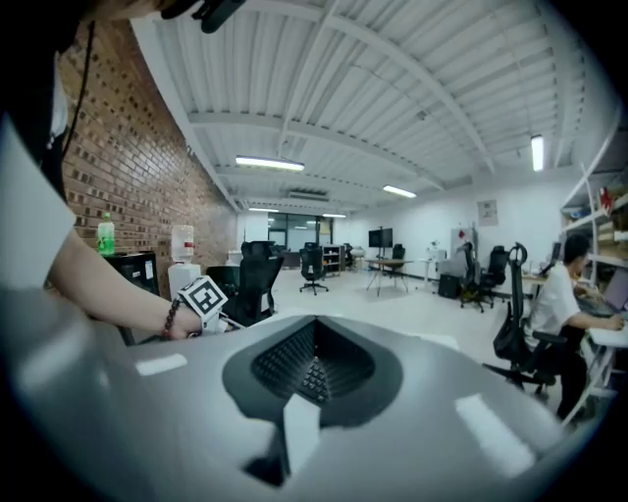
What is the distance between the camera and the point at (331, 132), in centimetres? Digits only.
193.1
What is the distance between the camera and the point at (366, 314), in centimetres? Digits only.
204.7
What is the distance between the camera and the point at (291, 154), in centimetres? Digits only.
260.4
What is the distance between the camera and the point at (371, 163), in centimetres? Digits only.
280.7
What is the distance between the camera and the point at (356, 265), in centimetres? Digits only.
537.6
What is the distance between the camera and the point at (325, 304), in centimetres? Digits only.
243.7
